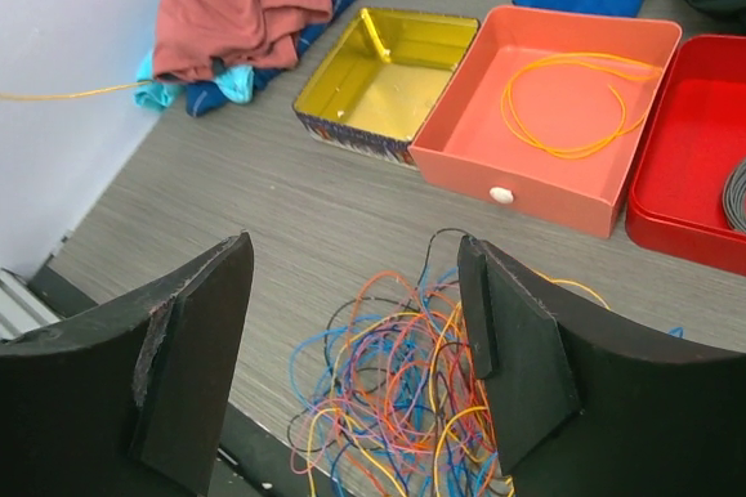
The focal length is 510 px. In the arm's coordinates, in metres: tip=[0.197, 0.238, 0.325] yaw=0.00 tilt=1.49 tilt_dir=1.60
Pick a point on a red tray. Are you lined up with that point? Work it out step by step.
Red tray: at (714, 119)
Going straight down, the gripper lands at: (515, 429)
Offset right in the picture ~ 0.215 m
Offset up in the picture ~ 0.239 m
Picture right, in the arm's axes = (cos(yaw), sin(yaw)) = (cos(0.00), sin(0.00)) = (1.000, 0.000)
Picture up, in the arm's axes = (-sin(yaw), cos(yaw)) = (0.000, 1.000)
Move = offset right * picture right + offset up * picture up = 0.215 * (1.000, 0.000) + 0.239 * (0.000, 1.000) = (0.215, 0.239) m
New position = tip + move = (0.197, 0.238) + (0.215, 0.239) = (0.412, 0.477) m
Length of the move = sqrt(0.215**2 + 0.239**2) = 0.321 m
Lined up (within 0.02 m)? 0.321 >= 0.02, so no
